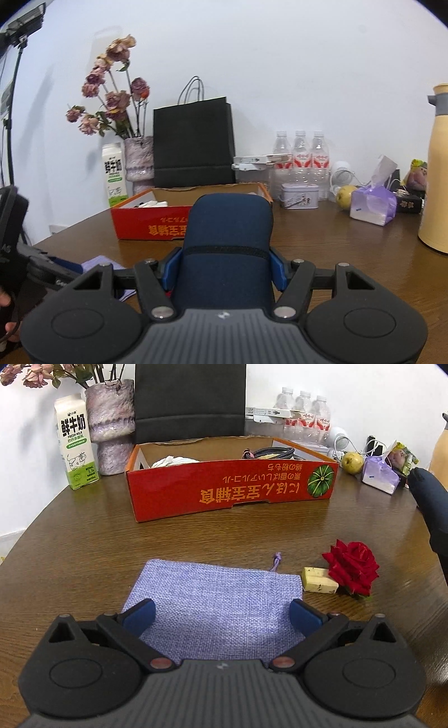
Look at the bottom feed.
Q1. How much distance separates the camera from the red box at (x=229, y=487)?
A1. 26.2 cm

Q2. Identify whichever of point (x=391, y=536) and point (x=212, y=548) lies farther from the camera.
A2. Point (x=391, y=536)

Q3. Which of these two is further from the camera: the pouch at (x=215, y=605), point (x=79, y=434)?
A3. Point (x=79, y=434)

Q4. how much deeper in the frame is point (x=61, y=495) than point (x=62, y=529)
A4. 11.8 cm

